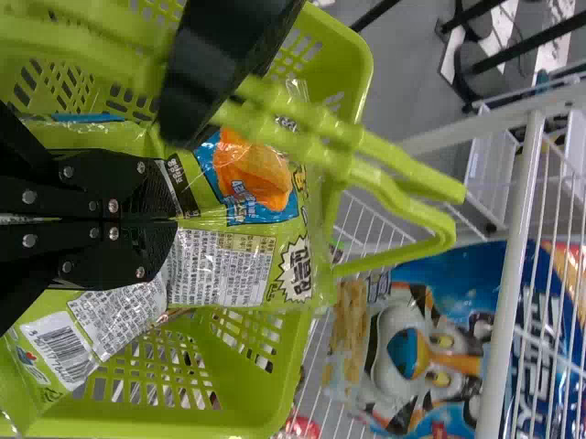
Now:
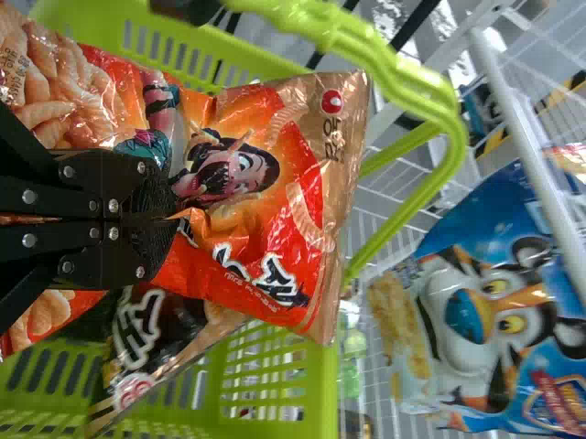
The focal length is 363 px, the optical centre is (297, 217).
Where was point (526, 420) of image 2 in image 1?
out of view
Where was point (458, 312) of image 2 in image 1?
[401, 345]
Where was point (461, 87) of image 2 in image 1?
[540, 72]
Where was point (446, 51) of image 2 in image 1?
[500, 119]
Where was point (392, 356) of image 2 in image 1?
[334, 350]
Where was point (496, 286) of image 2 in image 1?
[443, 341]
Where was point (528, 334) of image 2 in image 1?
[447, 392]
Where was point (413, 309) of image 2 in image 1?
[366, 323]
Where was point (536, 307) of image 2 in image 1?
[463, 375]
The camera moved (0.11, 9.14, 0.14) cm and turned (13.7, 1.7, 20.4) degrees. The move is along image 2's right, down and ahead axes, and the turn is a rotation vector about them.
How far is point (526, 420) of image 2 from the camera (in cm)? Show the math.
Same point in image 1: out of view, so can't triangulate
Depth ~ 31.6 cm
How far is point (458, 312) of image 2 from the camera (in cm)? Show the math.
Same point in image 1: (401, 345)
Lens distortion: small
Without the rotation = (401, 345) rotated by (-13.7, -1.7, -20.4) degrees = (458, 400)
Disparity in y = 400 - 312 = 88 px
Pixels from centre = 400 - 217 = 183 px
Depth = (focal length * move down - pixels from centre * move ahead) / disparity = (363 * 9.14 - 183 * 0.14) / 88 = (3317.82 - 25.62) / 88 = 3292.2 / 88 = 37.4 cm
